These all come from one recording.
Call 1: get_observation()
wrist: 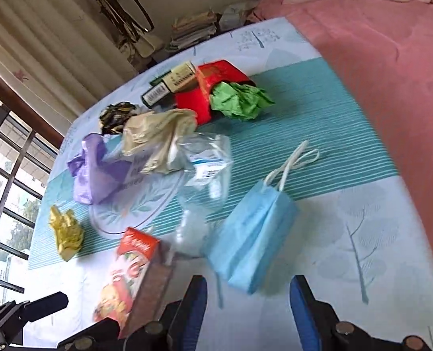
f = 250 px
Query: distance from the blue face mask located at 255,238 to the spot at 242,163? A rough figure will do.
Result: 10 cm
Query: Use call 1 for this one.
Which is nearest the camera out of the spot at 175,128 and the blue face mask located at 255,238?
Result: the blue face mask located at 255,238
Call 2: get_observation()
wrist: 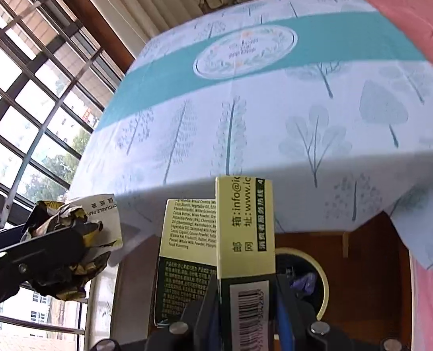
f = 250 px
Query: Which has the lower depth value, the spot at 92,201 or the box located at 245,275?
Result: the box located at 245,275
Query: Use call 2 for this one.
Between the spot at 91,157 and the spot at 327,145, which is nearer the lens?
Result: the spot at 327,145
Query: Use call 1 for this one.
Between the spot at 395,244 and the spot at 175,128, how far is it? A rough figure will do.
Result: 25 cm
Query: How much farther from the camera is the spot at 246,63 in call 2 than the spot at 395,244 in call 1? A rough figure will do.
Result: 23 cm
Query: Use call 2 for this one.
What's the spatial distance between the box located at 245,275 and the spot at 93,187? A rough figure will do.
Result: 36 cm
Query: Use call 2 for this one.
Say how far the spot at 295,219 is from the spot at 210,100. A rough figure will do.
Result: 22 cm
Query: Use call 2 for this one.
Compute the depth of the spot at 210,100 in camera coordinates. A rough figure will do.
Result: 36 cm
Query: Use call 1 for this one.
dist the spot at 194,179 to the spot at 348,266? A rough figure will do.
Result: 19 cm
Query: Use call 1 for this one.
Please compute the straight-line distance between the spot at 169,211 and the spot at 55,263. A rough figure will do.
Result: 26 cm
